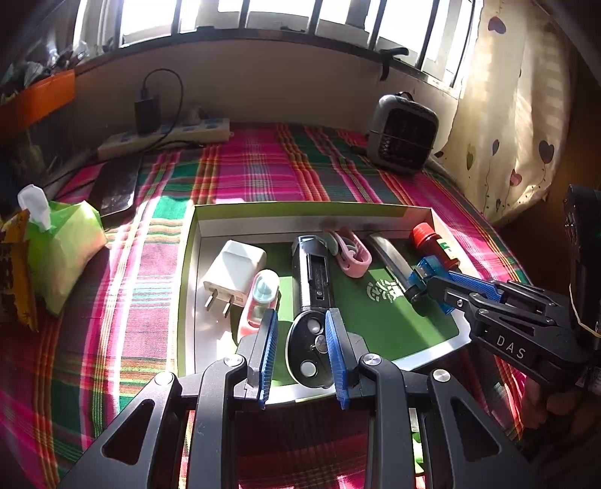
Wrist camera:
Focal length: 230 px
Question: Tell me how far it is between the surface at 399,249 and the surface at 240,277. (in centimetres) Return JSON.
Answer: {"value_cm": 15.9}

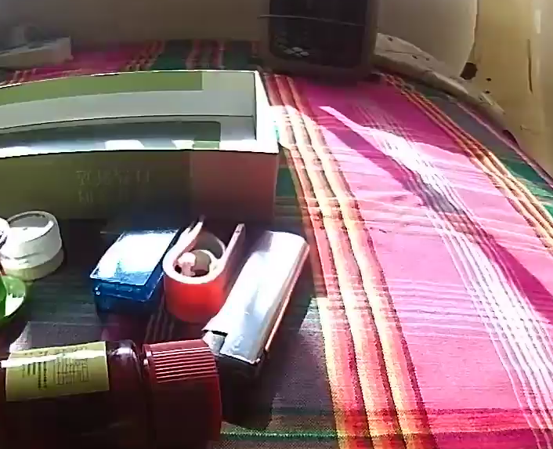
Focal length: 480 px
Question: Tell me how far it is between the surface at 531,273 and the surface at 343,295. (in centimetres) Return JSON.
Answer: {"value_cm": 10.7}

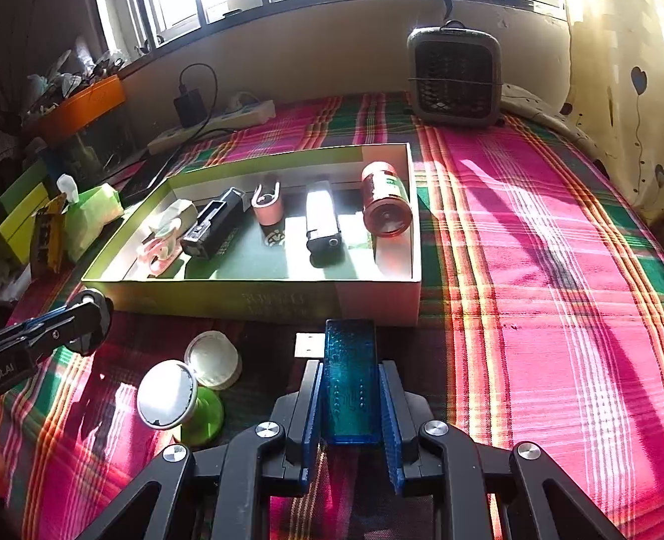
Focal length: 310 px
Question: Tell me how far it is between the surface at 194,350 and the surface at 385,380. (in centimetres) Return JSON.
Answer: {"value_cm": 10.0}

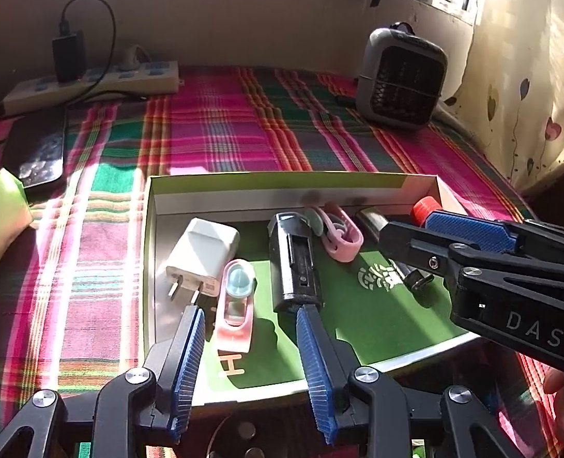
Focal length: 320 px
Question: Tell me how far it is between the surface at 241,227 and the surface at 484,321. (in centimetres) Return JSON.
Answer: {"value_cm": 16.9}

